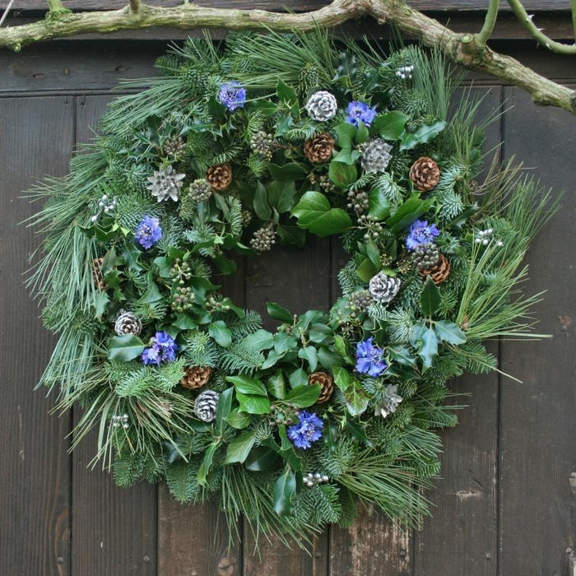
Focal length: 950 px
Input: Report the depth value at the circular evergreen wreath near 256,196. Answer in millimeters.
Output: 1013 mm.
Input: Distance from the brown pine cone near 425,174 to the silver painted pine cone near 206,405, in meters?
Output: 0.326 m.
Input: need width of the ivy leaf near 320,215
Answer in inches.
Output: 2.3 in.
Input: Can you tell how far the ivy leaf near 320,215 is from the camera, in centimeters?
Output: 98.4 cm.
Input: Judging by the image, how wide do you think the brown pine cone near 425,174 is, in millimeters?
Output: 35 mm.
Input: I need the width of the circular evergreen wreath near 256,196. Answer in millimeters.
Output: 526 mm.
